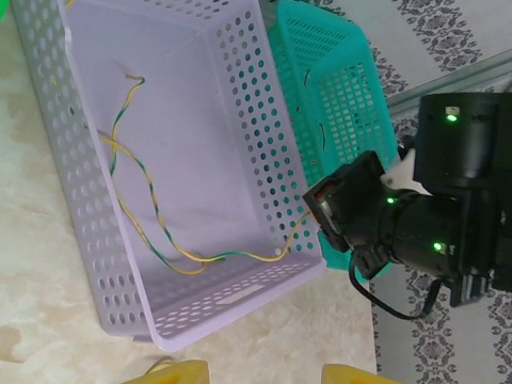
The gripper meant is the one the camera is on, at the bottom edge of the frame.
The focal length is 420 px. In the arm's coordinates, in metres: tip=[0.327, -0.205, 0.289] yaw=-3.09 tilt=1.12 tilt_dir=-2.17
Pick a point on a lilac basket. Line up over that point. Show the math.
Lilac basket: at (207, 124)
Going straight down, the gripper lands: left of the image
Gap right in the image ≈ 0.211 m
Gap up in the image ≈ 0.286 m
Image right, in the arm's axes = (cos(yaw), sin(yaw)) = (cos(-3.09), sin(-3.09)) = (-0.999, -0.052)
Image up, in the arm's axes = (-sin(yaw), cos(yaw)) = (0.052, -0.999)
Move = gap right × image right + gap up × image up = 0.211 × (-0.999, -0.052) + 0.286 × (0.052, -0.999) = (-0.196, -0.297) m
Goal = tip + move = (0.327, -0.205) + (-0.196, -0.297) = (0.131, -0.502) m
Length of the move = √((-0.196)² + (-0.297)²) = 0.356 m
Lined up before the move (within 0.02 m)? 0.356 ≥ 0.02, so no
